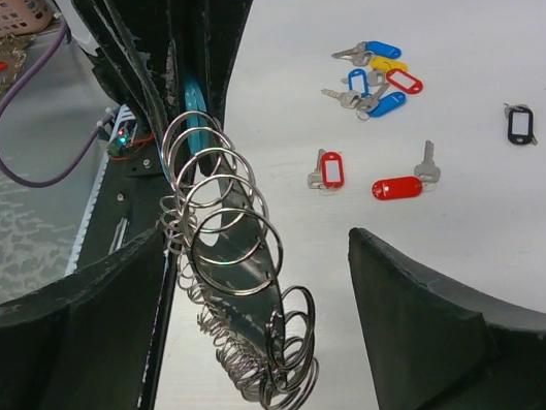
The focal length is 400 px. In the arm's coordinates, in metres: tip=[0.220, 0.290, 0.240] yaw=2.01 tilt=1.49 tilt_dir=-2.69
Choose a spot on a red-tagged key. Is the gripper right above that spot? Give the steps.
Red-tagged key: pixel (398, 188)
Where the gripper would land: (257, 235)
Offset right in the image ≈ 0.090 m
Offset up in the image ≈ 0.156 m
Image right, in the arm's axes = (cos(yaw), sin(yaw)) = (cos(2.01), sin(2.01)) = (-0.425, 0.905)
Image up, in the arm's axes = (-sin(yaw), cos(yaw)) = (-0.905, -0.425)
Move = offset right · image right + offset up · image up = 0.090 · (-0.425, 0.905) + 0.156 · (-0.905, -0.425) = (-0.179, 0.015) m
Target = tip + move = (0.220, 0.290) + (-0.179, 0.015) = (0.041, 0.305) m
Distance to move = √((-0.179)² + 0.015²) = 0.180 m
Lined up (within 0.02 m)? 0.180 ≥ 0.02, so no
